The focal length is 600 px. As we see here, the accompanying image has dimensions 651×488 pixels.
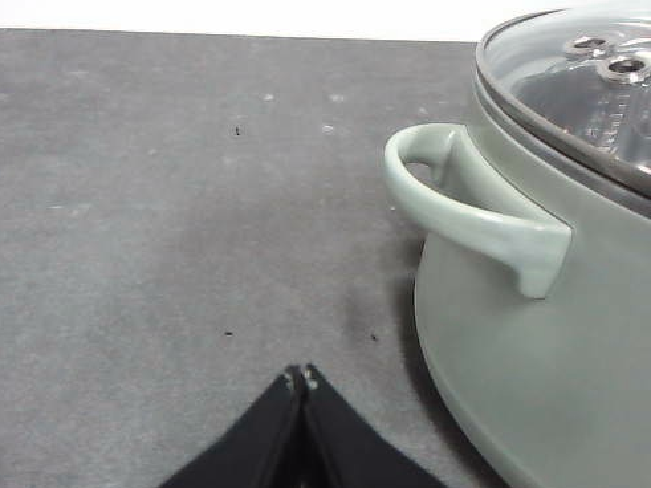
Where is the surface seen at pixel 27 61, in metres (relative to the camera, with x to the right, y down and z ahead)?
(-0.302, -0.185, 0.608)

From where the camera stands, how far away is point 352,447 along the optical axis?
91mm

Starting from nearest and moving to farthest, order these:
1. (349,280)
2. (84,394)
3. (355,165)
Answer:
(84,394) → (349,280) → (355,165)

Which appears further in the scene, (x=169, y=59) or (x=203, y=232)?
(x=169, y=59)

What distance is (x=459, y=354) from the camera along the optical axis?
22.9 centimetres

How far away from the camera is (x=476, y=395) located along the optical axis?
0.221 metres

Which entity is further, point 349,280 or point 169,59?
point 169,59

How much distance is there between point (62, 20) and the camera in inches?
27.72

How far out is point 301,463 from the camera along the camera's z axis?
0.375 ft

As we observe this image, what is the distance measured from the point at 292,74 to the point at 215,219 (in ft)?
0.950

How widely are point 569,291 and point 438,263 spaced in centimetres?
7.7

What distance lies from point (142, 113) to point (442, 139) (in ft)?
1.207

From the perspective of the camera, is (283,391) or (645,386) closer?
(283,391)

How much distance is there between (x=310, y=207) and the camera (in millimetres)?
408

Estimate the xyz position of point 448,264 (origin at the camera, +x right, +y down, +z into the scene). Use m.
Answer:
(0.047, 0.008, 0.233)

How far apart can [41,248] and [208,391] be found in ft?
0.497

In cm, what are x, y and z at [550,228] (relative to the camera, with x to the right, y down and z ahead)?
(6.1, -0.4, 16.8)

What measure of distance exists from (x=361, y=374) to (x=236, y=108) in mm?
332

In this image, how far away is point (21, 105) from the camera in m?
0.516

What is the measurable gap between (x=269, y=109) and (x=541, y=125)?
0.396m

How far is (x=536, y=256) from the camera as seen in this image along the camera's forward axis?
0.171 m

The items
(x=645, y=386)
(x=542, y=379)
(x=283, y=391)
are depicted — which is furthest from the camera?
(x=542, y=379)

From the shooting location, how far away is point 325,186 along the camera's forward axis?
0.434 meters
